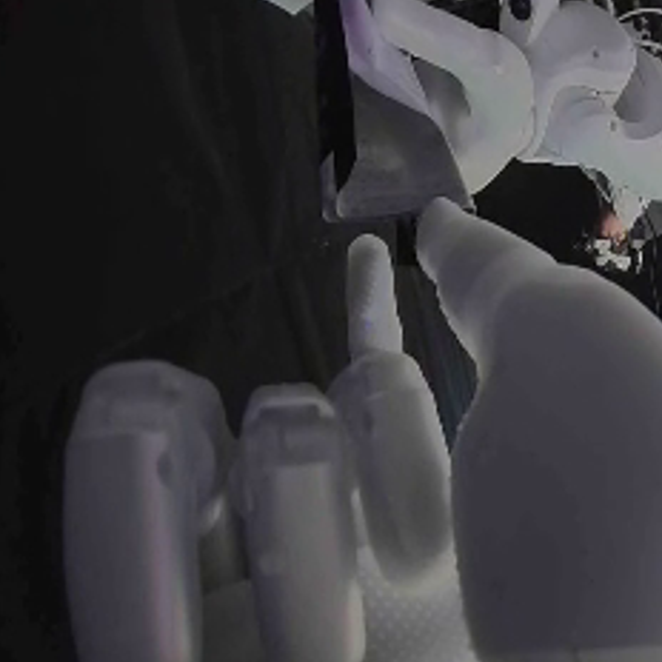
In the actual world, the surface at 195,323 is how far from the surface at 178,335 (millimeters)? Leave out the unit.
47
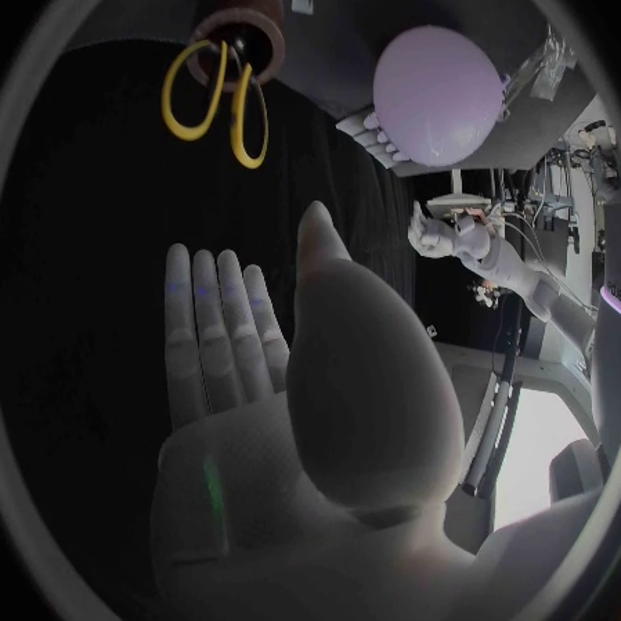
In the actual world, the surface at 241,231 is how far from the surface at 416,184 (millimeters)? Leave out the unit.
2941
